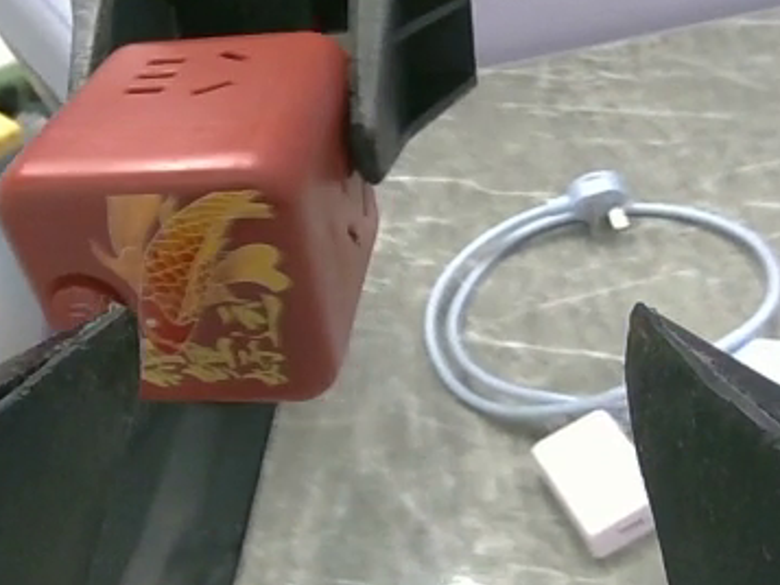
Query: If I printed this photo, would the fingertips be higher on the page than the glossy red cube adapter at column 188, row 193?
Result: No.
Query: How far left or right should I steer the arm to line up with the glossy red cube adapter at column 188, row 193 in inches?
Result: Left: 1.2 inches.
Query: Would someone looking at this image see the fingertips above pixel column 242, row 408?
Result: Yes.
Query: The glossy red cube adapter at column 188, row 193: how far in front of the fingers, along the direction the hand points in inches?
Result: 0.5 inches.
